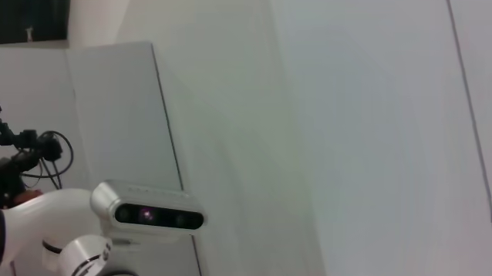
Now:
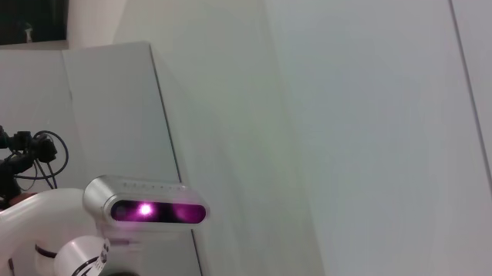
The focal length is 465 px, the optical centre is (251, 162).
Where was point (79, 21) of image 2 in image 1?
[80, 21]
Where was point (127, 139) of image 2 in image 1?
[128, 138]
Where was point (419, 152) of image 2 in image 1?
[417, 148]
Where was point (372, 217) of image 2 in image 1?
[370, 212]
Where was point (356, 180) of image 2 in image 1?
[355, 176]
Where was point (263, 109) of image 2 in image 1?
[264, 109]
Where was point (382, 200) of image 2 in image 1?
[380, 195]
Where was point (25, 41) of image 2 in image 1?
[26, 40]
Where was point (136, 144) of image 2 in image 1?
[137, 143]
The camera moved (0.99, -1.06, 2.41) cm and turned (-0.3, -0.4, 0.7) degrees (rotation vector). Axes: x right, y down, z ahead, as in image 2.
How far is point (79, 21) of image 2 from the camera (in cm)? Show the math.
In image 1: (80, 21)
Lens distortion: small
With the camera's turn undone = (80, 21) rotated by (0.3, 0.4, -0.7) degrees = (82, 21)
Parallax in x = 82 - 79 = 3 px, too small to triangulate
Depth by eye ≈ 277.6 cm
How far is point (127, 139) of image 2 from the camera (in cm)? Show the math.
In image 1: (128, 138)
Lens distortion: small
With the camera's turn undone = (128, 138) rotated by (0.3, 0.4, -0.7) degrees = (131, 137)
Parallax in x = 131 - 127 = 4 px, too small to triangulate
Depth by eye ≈ 179.6 cm
